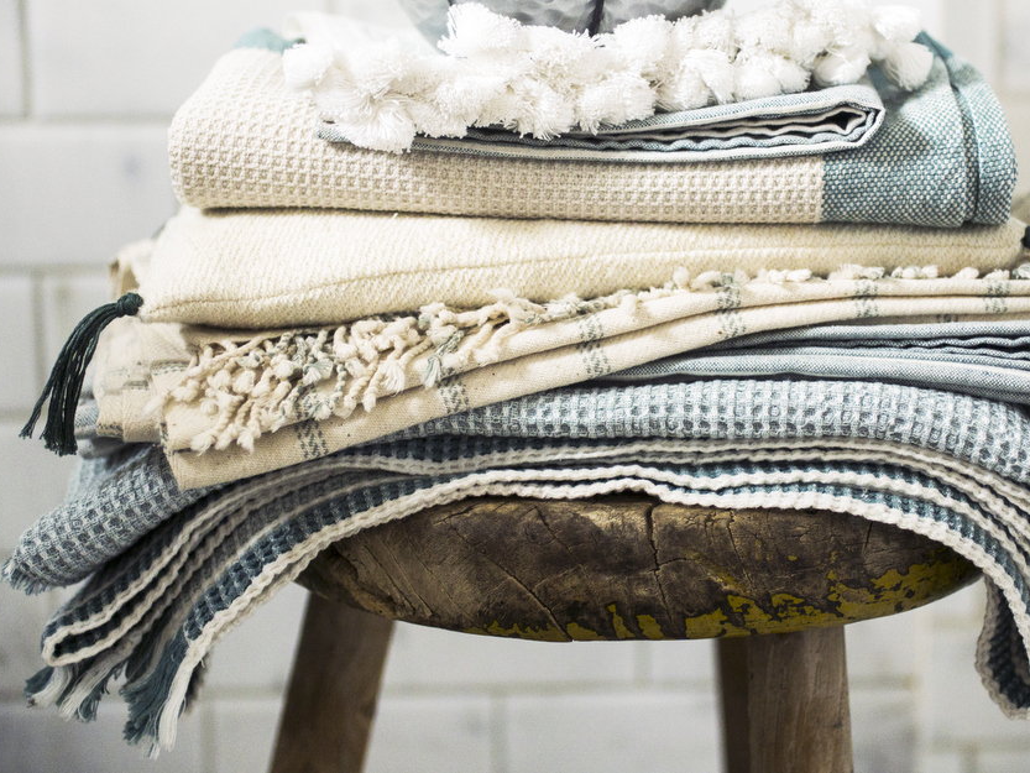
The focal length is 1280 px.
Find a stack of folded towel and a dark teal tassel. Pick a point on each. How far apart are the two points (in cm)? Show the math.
Stack of folded towel: pixel (610, 332), depth ≈ 52.7 cm
Dark teal tassel: pixel (74, 375), depth ≈ 54.3 cm
Difference in the image plane ≈ 22.8 cm
Depth difference = 54.3 - 52.7 = 1.6 cm
Total distance = √(difference in the image plane² + depth difference²) = √(22.8² + 1.6²) = 22.9 cm
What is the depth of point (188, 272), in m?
0.527
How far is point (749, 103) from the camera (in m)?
0.548
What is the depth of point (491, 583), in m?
0.515
